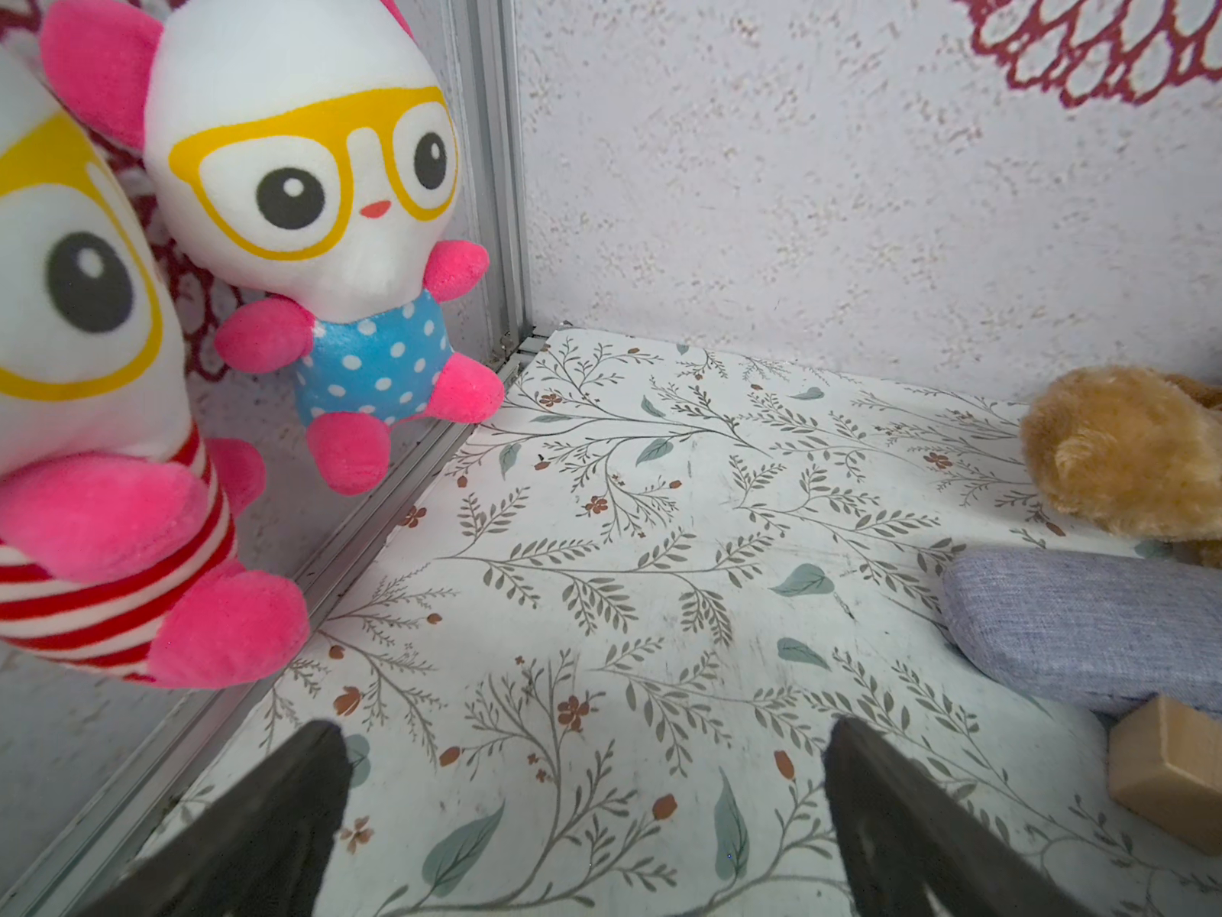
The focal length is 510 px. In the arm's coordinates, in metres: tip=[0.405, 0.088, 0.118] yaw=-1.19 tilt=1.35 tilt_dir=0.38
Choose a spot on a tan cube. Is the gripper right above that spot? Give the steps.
Tan cube: pixel (1192, 786)
Spot straight below the gripper: (601, 906)
Offset right in the picture ≈ 0.194 m
Offset up in the picture ≈ 0.022 m
Picture right, in the arm's axes = (cos(yaw), sin(yaw)) = (cos(-1.19), sin(-1.19)) = (0.372, -0.928)
Picture up, in the arm's axes = (-sin(yaw), cos(yaw)) = (0.928, 0.372)
Move = offset right × picture right + offset up × picture up = 0.194 × (0.372, -0.928) + 0.022 × (0.928, 0.372) = (0.093, -0.172) m
Goal = tip + move = (0.405, 0.088) + (0.093, -0.172) = (0.498, -0.084) m
Length of the move = √(0.093² + (-0.172)²) = 0.196 m
Lined up (within 0.02 m)? 0.196 ≥ 0.02, so no
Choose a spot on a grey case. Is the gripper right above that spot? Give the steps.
Grey case: pixel (1152, 636)
Spot straight below the gripper: (601, 906)
Offset right in the picture ≈ 0.206 m
Offset up in the picture ≈ 0.064 m
Picture right, in the arm's axes = (cos(yaw), sin(yaw)) = (cos(-1.19), sin(-1.19)) = (0.372, -0.928)
Picture up, in the arm's axes = (-sin(yaw), cos(yaw)) = (0.928, 0.372)
Move = offset right × picture right + offset up × picture up = 0.206 × (0.372, -0.928) + 0.064 × (0.928, 0.372) = (0.136, -0.167) m
Goal = tip + move = (0.405, 0.088) + (0.136, -0.167) = (0.541, -0.079) m
Length of the move = √(0.136² + (-0.167)²) = 0.215 m
Lined up (within 0.02 m)? 0.215 ≥ 0.02, so no
